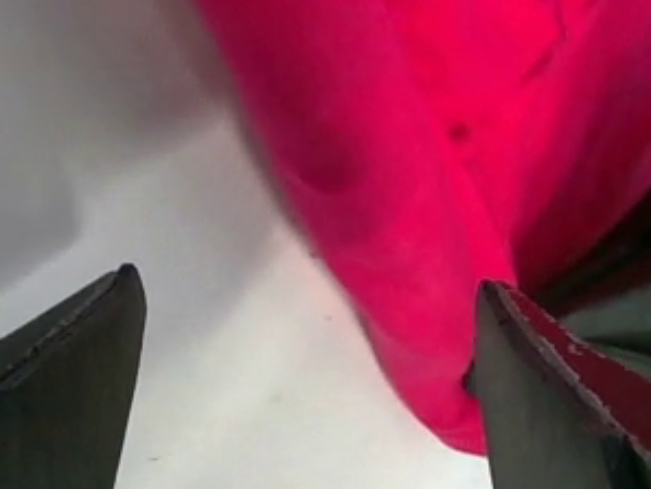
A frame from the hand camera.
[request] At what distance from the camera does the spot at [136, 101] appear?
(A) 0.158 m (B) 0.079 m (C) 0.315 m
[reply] (A) 0.158 m
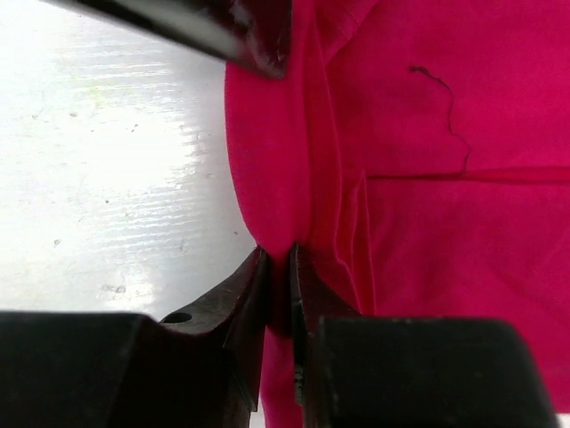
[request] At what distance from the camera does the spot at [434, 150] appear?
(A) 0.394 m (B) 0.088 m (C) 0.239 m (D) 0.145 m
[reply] (D) 0.145 m
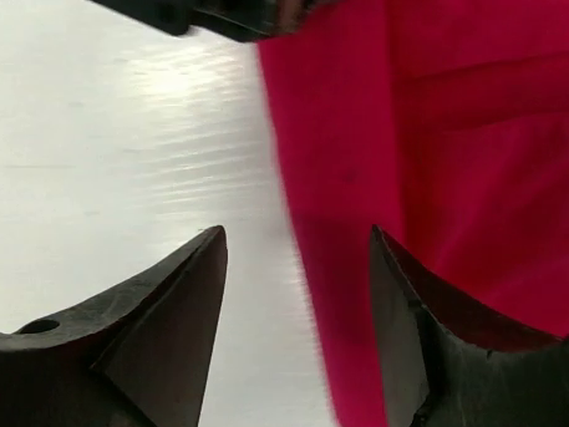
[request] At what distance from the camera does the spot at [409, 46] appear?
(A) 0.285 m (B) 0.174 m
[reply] (B) 0.174 m
